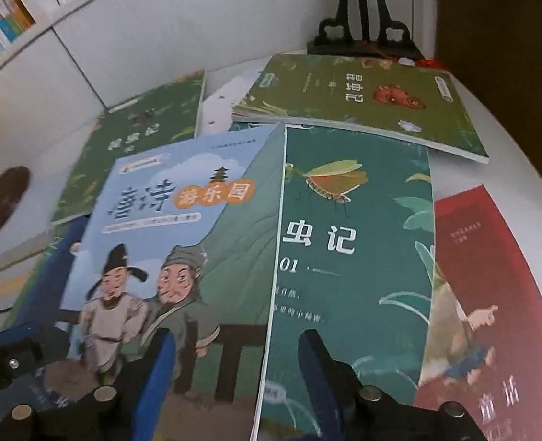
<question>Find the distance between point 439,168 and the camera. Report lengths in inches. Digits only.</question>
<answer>8.4</answer>
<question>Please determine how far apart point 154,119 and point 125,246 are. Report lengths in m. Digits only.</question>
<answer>0.181</answer>
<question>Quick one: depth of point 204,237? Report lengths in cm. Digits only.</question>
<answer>17.1</answer>
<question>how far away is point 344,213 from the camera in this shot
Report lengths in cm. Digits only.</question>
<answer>17.6</answer>
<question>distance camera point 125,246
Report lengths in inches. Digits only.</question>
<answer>7.3</answer>
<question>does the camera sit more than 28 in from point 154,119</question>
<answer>no</answer>
